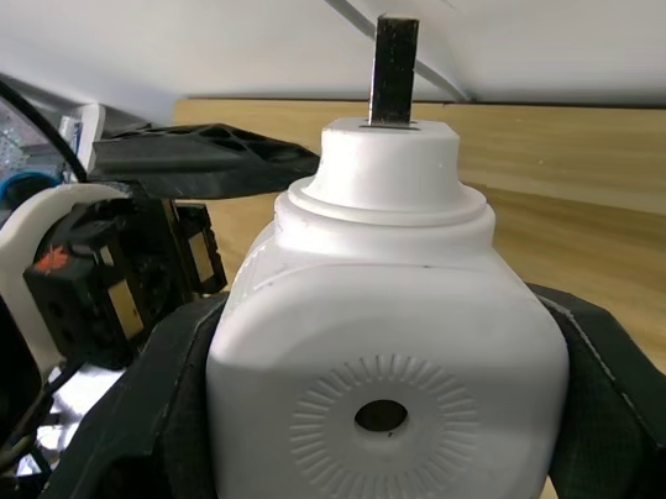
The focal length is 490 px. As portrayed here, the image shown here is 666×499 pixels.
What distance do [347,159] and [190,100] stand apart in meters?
0.587

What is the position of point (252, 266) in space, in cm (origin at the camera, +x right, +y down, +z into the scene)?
(-1.3, 0.3, 8.0)

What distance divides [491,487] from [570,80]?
0.271m

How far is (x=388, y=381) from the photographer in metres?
0.071

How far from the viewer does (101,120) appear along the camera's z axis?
91.0 cm

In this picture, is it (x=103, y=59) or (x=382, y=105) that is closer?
(x=382, y=105)

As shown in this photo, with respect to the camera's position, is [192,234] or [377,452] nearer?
[377,452]

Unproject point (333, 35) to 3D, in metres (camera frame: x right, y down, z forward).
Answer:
(0.000, -0.138, 0.311)

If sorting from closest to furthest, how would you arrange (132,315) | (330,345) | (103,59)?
(330,345), (132,315), (103,59)

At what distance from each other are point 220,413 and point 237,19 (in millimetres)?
323

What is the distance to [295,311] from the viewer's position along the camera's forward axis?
6.7 cm

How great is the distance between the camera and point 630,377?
0.064m

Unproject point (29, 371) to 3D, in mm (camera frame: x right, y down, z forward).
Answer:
(-89, 36, 139)

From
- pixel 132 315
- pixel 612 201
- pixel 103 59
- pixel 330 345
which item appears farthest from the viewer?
pixel 103 59

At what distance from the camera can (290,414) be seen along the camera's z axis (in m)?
0.072

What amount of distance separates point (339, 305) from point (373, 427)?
0.078 feet

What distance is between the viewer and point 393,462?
0.077 m

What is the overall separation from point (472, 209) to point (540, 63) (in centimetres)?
23.7

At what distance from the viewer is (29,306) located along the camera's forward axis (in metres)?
0.143

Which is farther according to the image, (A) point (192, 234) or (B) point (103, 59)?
(B) point (103, 59)

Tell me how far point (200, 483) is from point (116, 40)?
514mm

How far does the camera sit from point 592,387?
68 millimetres

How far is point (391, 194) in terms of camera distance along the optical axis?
73mm
